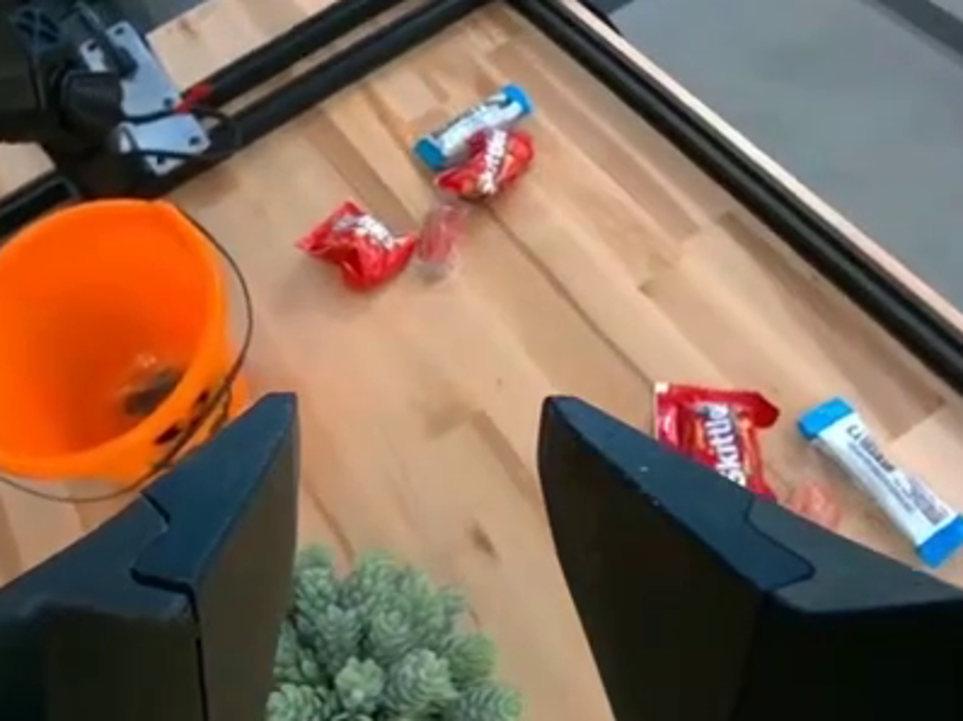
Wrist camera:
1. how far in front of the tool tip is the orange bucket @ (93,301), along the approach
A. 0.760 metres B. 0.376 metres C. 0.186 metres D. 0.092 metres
B.
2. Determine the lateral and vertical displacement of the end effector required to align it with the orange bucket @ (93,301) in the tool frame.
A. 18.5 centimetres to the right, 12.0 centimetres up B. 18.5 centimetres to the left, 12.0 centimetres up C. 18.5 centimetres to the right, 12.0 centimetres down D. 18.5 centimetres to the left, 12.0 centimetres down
D.
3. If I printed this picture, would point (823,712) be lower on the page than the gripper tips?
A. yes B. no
A.
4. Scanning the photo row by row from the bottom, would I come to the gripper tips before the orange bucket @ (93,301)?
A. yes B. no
A.
